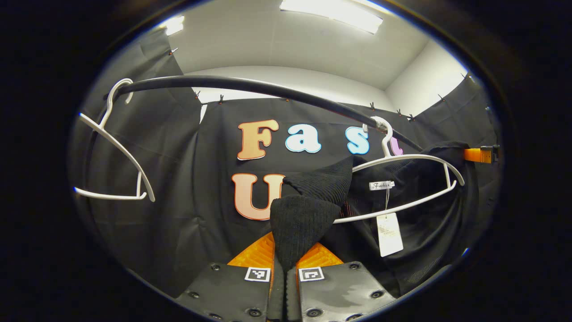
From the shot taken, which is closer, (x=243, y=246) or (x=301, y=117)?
(x=243, y=246)

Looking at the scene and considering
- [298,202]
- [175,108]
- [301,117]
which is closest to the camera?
[298,202]

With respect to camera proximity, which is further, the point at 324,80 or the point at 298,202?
the point at 324,80

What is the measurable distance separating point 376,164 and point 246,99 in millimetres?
1161

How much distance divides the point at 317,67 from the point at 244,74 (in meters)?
1.13

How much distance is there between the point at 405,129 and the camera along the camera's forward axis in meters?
0.87

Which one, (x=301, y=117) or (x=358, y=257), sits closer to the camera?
(x=358, y=257)

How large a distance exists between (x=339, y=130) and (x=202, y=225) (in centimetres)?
116.3

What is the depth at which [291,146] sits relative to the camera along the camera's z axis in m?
0.89

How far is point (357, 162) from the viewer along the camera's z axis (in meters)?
0.21

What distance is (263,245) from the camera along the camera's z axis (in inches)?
3.95

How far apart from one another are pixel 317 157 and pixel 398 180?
2.222 ft

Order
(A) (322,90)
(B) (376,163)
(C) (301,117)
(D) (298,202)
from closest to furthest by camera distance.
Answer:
(D) (298,202) → (B) (376,163) → (C) (301,117) → (A) (322,90)

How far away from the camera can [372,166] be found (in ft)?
0.68

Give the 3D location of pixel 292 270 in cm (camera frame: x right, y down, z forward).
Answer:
(0.4, 8.1, 6.9)

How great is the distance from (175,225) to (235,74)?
1.99 m

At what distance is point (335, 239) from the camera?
0.516 feet

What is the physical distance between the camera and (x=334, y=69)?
5.712 feet

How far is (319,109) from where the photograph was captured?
1.02 metres

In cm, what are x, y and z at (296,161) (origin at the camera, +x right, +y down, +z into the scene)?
(6.4, -1.0, 84.2)

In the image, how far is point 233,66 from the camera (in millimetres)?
1570

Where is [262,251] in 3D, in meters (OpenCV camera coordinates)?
(-0.019, 0.079, 0.092)

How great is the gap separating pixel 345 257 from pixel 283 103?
1137 mm
